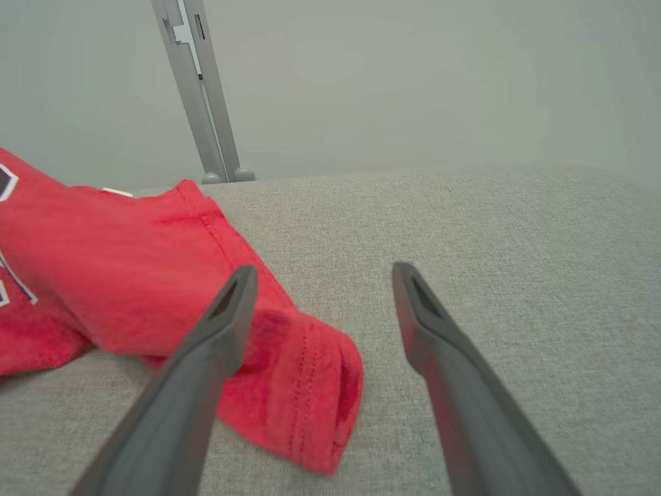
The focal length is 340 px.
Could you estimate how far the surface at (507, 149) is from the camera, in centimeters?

67.1 centimeters

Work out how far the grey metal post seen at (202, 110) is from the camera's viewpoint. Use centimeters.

60.1 centimeters

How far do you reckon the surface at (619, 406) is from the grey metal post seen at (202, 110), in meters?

0.658 meters

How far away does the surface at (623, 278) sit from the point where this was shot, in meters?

0.220 meters

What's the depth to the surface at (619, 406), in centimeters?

15.6 centimeters

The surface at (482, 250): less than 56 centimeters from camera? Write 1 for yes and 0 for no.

1

